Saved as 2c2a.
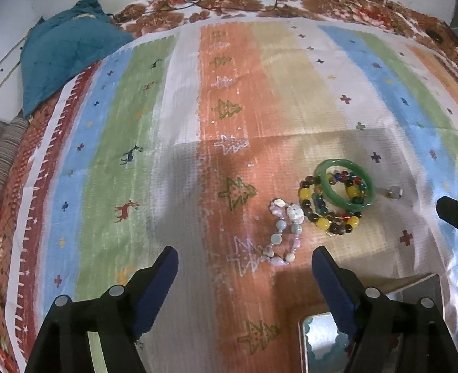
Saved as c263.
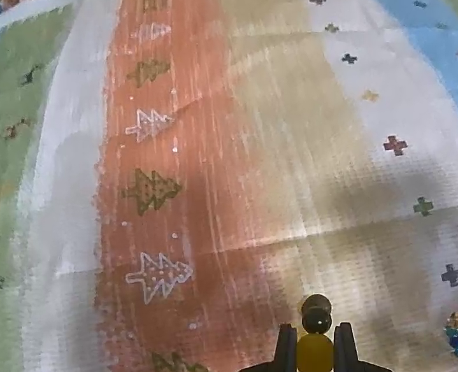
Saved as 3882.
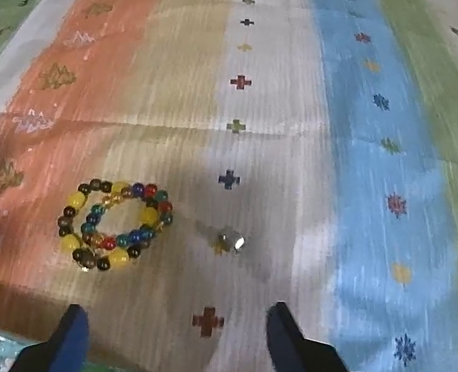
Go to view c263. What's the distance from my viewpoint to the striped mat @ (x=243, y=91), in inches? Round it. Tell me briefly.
The camera is 13 inches from the striped mat @ (x=243, y=91).
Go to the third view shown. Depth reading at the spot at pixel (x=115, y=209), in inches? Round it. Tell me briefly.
Roughly 11 inches from the viewpoint.
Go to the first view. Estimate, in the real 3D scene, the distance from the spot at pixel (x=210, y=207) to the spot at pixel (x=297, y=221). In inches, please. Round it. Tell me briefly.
roughly 4 inches
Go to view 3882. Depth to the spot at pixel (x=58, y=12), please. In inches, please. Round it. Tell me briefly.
About 17 inches.
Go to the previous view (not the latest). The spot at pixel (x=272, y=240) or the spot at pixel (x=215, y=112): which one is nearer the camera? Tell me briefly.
That would be the spot at pixel (x=272, y=240).
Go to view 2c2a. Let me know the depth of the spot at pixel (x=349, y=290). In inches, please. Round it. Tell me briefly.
Roughly 3 inches from the viewpoint.
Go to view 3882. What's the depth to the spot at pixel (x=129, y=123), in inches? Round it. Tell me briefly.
13 inches.
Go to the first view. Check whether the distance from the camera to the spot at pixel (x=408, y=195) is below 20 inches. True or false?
true
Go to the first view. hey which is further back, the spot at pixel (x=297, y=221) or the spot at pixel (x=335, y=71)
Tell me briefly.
It would be the spot at pixel (x=335, y=71).
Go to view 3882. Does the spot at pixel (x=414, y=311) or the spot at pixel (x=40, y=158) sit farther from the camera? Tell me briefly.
Farther: the spot at pixel (x=40, y=158)
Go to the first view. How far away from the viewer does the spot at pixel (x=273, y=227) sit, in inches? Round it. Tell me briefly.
I'd estimate 8 inches.
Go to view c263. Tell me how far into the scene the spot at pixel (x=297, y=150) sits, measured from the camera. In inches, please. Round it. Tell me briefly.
It's about 12 inches away.
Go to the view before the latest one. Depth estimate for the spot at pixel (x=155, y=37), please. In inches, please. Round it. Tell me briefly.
I'd say 15 inches.
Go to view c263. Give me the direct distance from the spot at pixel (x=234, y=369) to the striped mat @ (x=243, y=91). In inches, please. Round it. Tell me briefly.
Just about 9 inches.
